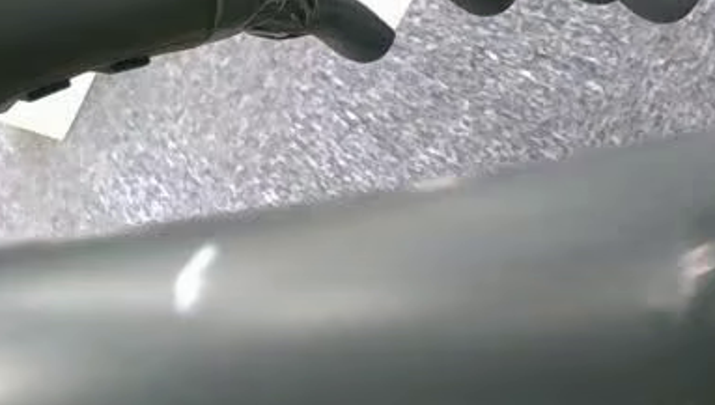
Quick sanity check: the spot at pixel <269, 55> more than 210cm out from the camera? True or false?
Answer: false
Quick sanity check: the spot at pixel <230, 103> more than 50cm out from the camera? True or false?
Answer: true
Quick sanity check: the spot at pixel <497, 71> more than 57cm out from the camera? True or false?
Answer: true
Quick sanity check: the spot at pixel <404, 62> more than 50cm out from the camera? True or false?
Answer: true
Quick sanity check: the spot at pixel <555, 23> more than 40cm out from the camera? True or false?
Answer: true
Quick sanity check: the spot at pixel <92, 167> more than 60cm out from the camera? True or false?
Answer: true
